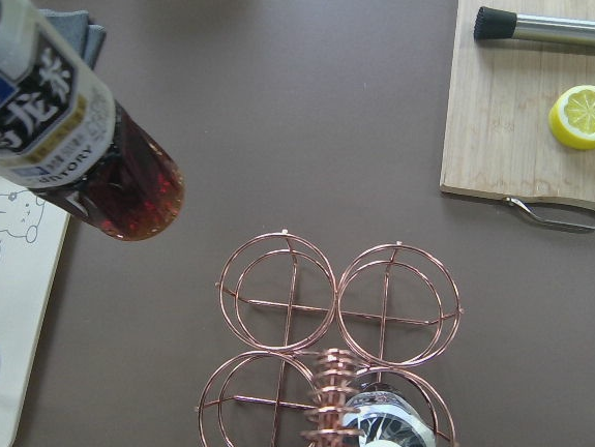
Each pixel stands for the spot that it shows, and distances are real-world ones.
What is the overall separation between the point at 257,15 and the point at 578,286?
446 millimetres

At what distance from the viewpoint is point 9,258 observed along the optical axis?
496 mm

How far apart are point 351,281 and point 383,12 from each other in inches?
12.26

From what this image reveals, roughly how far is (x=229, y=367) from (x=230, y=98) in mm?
287

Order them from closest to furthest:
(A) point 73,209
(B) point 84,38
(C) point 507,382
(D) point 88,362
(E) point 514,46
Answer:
(A) point 73,209, (C) point 507,382, (D) point 88,362, (E) point 514,46, (B) point 84,38

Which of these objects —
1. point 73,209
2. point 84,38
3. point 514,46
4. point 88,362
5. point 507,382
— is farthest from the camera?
point 84,38

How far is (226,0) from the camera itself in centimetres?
57.3

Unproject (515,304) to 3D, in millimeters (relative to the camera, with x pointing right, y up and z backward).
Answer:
(201, -75, -447)

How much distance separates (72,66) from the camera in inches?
7.82

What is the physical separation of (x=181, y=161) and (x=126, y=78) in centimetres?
12.9

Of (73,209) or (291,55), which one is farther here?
(291,55)

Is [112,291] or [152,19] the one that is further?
[152,19]

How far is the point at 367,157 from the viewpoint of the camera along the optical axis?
0.501 m

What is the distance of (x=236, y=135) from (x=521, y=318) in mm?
335

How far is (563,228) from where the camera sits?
464mm

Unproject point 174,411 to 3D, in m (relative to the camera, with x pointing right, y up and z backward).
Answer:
(-0.114, -0.174, -0.442)

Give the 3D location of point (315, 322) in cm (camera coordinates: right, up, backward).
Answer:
(1.7, -9.4, -45.7)

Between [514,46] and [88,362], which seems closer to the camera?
[88,362]

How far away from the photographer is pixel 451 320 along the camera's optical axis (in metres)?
0.448

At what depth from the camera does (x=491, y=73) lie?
1.666 ft

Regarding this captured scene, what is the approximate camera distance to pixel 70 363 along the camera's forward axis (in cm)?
46.2

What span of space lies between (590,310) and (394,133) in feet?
0.812

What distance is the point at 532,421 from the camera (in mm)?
418
